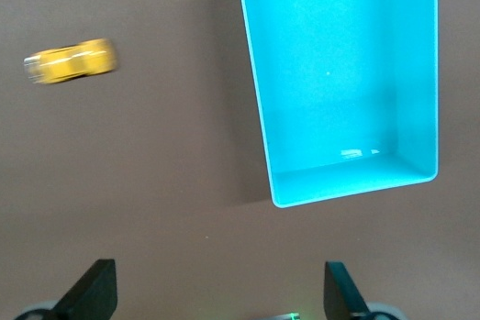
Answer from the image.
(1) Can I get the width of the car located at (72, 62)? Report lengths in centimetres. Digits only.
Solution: 4.6
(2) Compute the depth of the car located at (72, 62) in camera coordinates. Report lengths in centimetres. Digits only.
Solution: 51.7
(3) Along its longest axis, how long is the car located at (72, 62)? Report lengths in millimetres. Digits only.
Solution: 136
